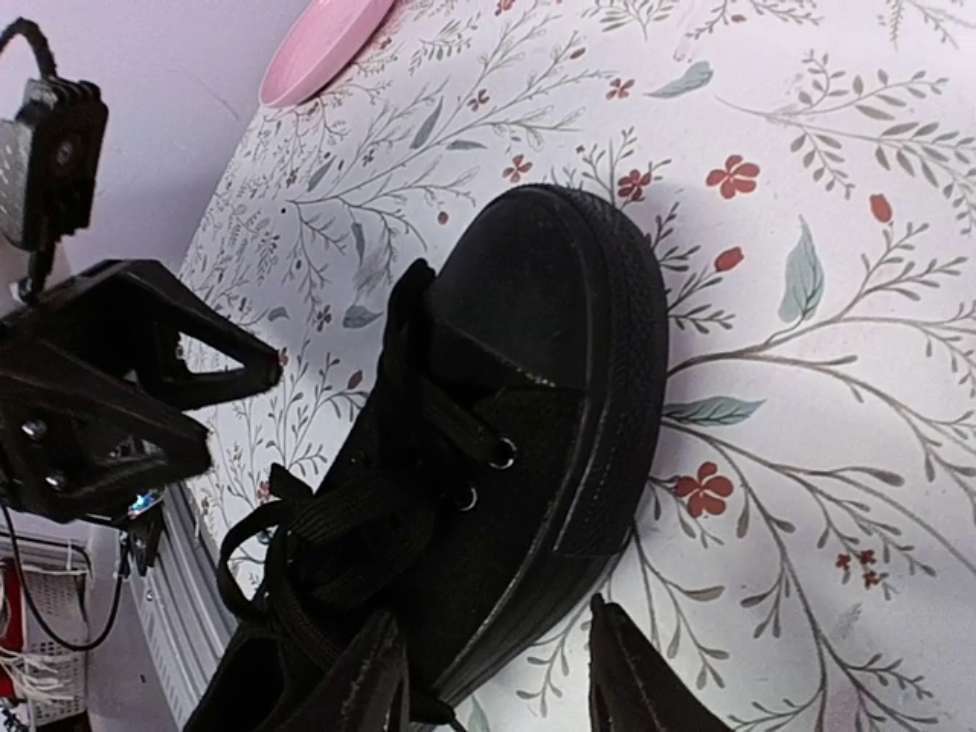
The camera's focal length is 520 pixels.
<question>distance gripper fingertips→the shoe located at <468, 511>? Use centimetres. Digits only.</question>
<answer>4.0</answer>
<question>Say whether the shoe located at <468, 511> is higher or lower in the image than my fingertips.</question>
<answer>higher</answer>
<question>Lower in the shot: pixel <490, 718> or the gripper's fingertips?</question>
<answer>pixel <490, 718></answer>
